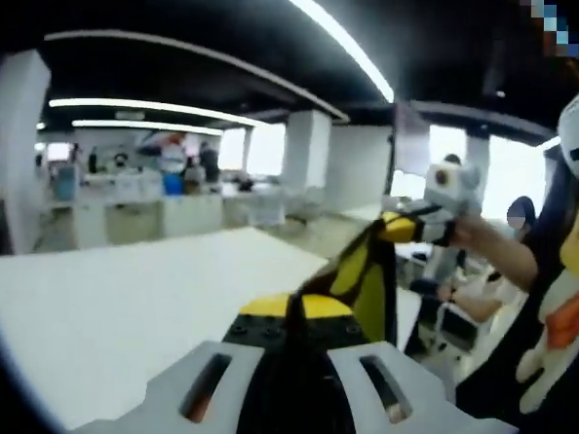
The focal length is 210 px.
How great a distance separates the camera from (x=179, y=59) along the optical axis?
2.241m

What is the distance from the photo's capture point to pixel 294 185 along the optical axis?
4.597 m

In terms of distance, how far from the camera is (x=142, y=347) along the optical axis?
34.8 centimetres

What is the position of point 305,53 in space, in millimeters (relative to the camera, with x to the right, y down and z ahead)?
(220, -2338, 2270)

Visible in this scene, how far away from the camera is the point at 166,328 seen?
44.8cm

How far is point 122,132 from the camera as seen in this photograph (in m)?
3.896

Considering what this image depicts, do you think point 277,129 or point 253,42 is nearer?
point 253,42

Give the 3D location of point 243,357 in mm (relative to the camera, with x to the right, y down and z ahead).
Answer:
(-16, 47, 56)

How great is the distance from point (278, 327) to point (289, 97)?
4681 millimetres

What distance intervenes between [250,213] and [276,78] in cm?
216.9

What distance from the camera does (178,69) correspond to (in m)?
2.519

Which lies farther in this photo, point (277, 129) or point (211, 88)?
point (277, 129)

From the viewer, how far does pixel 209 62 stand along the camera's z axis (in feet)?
8.132

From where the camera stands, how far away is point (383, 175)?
4.500 meters

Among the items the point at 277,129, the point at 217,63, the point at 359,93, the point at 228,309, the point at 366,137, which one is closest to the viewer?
the point at 228,309

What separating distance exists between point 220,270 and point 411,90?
3787mm

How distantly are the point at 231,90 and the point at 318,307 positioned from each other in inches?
178.03
